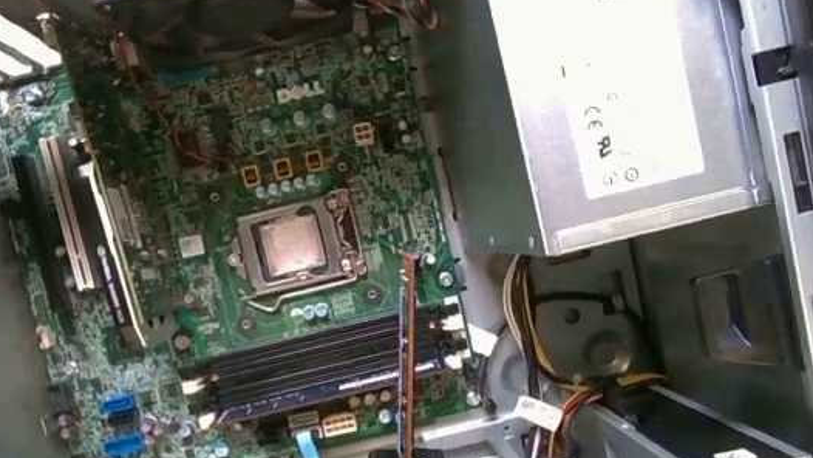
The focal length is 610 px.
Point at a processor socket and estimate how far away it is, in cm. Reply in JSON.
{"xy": [299, 246], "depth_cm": 34.7}
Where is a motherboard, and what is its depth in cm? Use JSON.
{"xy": [217, 223], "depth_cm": 35.2}
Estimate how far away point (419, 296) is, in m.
0.356
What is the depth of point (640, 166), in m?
0.210
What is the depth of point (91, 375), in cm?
35.6
